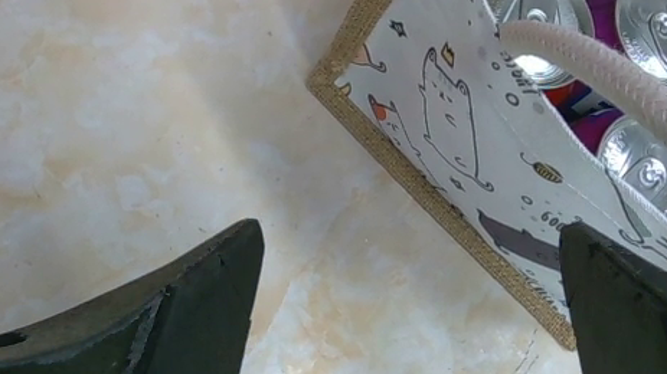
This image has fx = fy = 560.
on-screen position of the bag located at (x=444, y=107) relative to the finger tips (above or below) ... above
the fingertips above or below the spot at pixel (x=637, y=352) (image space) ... above
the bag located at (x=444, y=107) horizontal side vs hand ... right
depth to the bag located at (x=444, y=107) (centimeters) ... 22.0
